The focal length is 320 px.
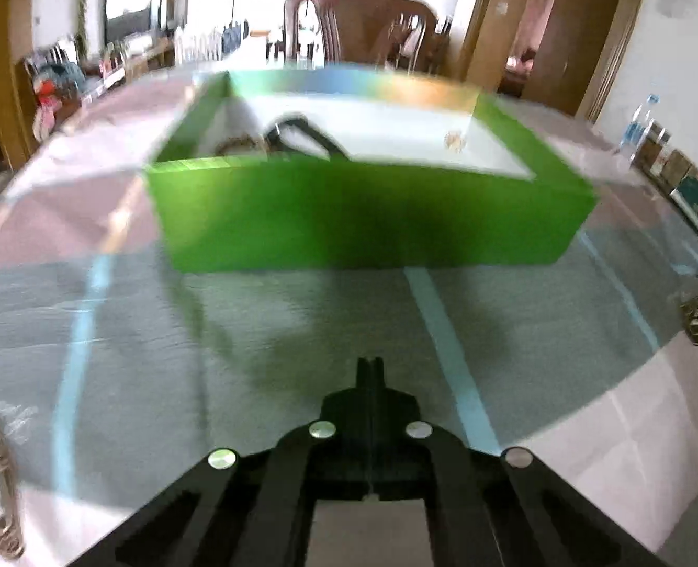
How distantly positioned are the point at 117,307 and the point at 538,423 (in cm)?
23.8

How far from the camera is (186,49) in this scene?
3.165 metres

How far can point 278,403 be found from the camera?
0.132m

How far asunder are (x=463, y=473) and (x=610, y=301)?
0.244m

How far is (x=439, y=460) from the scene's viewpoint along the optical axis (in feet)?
0.212

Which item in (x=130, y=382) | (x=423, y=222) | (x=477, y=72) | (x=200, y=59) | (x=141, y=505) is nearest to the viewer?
(x=141, y=505)

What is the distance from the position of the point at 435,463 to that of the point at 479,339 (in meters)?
0.117

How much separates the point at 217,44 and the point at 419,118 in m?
4.671

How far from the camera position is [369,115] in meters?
0.297

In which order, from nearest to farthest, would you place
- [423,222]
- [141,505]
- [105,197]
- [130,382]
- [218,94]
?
[141,505], [130,382], [423,222], [105,197], [218,94]

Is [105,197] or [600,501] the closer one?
[600,501]

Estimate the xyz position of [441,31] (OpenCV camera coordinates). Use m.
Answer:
(0.696, -1.997, 1.879)

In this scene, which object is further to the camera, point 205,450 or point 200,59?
point 200,59

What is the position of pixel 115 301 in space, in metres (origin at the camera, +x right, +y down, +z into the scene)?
(-0.136, 0.010, 0.151)

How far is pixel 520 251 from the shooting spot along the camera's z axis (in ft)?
0.654

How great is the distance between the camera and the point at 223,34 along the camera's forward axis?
10.507ft

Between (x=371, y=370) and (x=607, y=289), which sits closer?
(x=371, y=370)

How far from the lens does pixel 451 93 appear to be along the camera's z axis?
292 millimetres

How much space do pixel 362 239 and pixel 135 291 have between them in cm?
13.5

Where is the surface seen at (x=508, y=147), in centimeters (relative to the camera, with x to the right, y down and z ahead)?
(15.2, -13.1, 26.2)

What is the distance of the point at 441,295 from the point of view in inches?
7.26

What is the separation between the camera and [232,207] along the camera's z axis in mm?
140

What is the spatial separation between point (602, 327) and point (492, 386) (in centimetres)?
12.4
